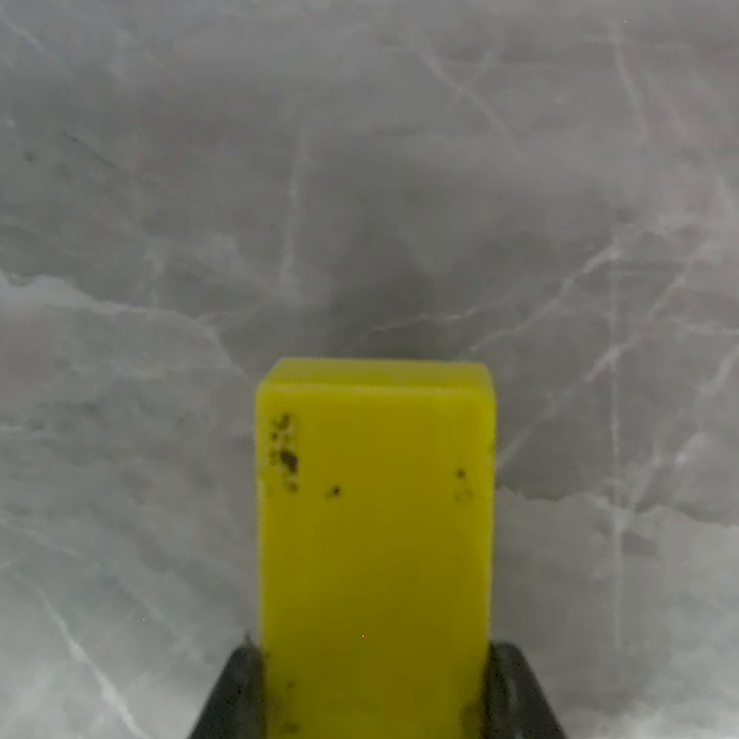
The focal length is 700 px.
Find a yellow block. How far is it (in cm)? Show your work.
Pixel: (373, 434)
Opposite edges: (261, 633), (487, 633)
Apparent span = 487 - 261 = 226 px
True span ≈ 2.7 cm
Depth = focal length * true span / apparent span = 700 * 2.7 / 226 = 8.4 cm
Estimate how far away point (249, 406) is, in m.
0.113
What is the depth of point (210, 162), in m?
0.113
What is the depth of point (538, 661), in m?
0.106
